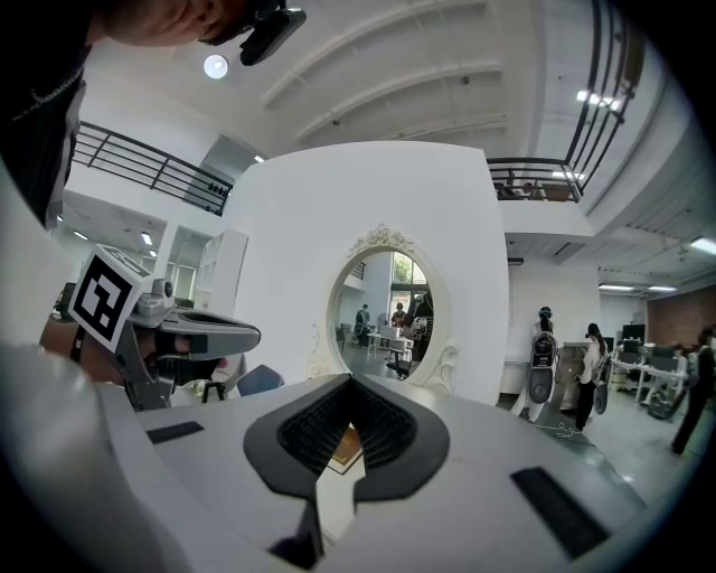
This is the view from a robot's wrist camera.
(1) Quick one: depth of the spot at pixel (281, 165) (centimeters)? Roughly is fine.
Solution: 156
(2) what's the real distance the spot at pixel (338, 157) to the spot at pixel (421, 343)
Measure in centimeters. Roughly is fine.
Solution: 127
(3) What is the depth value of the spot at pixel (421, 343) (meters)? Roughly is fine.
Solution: 0.56
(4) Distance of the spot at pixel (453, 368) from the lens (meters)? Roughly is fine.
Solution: 0.48
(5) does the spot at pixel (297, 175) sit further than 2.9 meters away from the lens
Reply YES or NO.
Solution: NO
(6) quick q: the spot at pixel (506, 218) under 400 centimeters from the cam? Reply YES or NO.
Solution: YES
